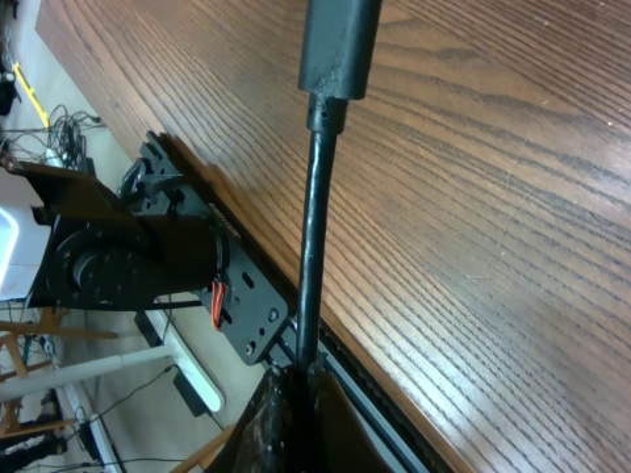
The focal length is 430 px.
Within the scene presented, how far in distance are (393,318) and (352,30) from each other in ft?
0.776

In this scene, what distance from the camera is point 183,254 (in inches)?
12.04

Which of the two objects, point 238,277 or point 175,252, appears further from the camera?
point 238,277

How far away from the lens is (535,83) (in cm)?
23.1

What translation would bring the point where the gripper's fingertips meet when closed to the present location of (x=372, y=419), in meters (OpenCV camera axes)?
(0.039, 0.087, 0.186)

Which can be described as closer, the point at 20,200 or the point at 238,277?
the point at 20,200

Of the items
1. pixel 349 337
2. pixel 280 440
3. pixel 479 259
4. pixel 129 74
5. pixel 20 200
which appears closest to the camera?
pixel 280 440

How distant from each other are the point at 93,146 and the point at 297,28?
7.623 feet

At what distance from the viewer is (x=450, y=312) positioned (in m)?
0.263

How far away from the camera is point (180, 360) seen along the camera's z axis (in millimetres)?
1706

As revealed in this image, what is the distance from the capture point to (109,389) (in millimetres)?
2169

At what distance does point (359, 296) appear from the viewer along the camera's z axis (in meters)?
0.302

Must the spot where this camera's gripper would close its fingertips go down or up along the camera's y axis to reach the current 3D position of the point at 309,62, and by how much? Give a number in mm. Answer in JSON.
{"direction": "up", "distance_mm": 66}

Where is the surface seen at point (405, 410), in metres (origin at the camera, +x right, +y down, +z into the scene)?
(0.060, 0.115, 0.283)

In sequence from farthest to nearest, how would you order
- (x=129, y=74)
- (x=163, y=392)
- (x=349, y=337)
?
(x=163, y=392), (x=129, y=74), (x=349, y=337)

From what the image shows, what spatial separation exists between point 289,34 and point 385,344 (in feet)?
0.810

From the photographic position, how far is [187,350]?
170.2 cm

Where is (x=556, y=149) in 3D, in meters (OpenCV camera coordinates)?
(0.128, -0.046, 0.226)

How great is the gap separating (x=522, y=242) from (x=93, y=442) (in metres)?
2.563

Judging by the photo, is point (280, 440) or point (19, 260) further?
point (19, 260)

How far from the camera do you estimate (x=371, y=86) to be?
29.2 centimetres

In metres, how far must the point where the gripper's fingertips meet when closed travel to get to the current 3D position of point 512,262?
0.186

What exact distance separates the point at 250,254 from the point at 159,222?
7.3 centimetres

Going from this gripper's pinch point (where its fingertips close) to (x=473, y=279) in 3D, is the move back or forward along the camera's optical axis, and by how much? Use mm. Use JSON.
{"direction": "forward", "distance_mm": 159}

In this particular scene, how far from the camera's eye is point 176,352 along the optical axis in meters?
1.716

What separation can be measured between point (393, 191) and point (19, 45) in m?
3.661

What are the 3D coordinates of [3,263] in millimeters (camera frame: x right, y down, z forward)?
(-160, 14, 215)
